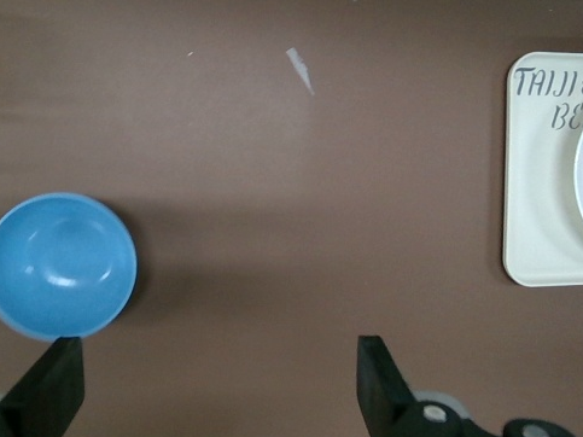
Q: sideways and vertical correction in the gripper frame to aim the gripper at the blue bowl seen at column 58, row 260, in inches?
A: 7 inches to the left, then 2 inches down
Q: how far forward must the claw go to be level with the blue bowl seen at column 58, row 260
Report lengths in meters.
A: 0.29 meters
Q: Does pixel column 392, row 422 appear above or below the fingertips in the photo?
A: below
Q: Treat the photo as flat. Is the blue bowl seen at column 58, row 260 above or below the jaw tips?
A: above
